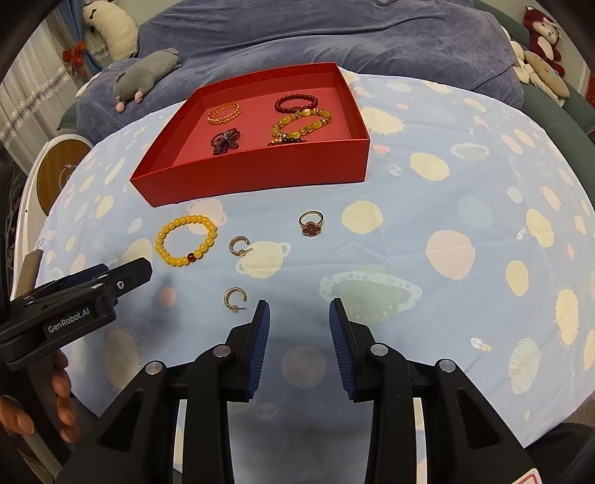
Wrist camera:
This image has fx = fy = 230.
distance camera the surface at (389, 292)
15.5 cm.

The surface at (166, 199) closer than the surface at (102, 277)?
No.

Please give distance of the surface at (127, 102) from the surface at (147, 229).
110.0 cm.

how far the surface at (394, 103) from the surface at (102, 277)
39.6 cm.

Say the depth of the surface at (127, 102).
72.2 cm.

